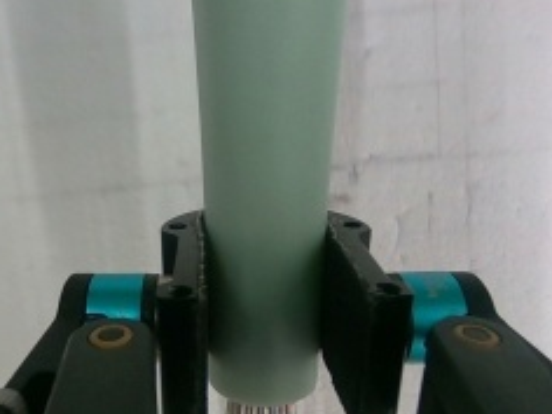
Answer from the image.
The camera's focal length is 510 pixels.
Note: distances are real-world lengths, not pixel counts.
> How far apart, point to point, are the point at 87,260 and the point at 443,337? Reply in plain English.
That's roughly 102 millimetres.
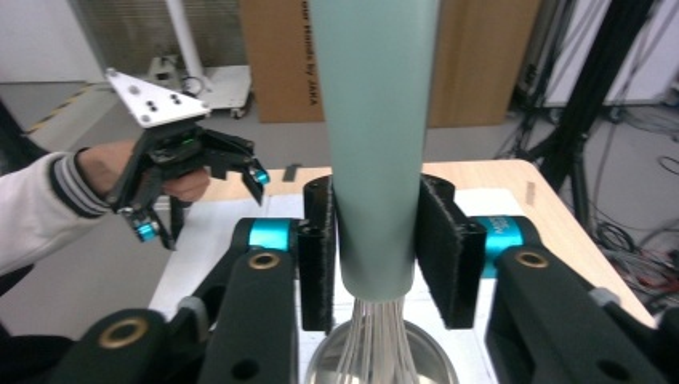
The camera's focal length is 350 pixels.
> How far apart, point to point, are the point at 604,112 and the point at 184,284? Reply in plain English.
That's roughly 2469 millimetres.
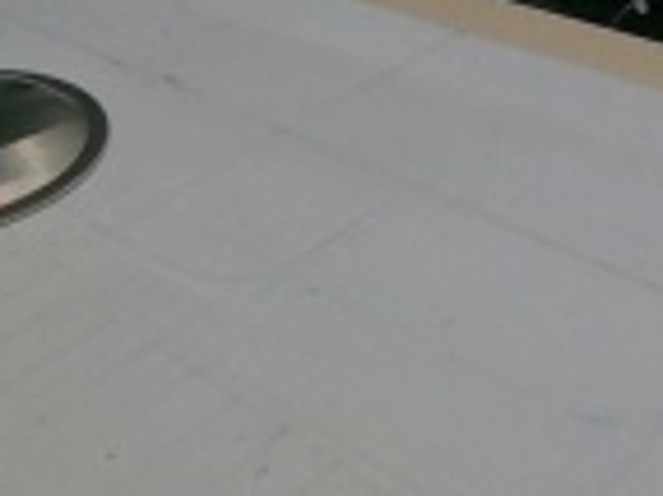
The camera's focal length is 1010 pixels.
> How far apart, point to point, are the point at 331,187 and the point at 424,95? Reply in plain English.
That's roughly 88 millimetres.
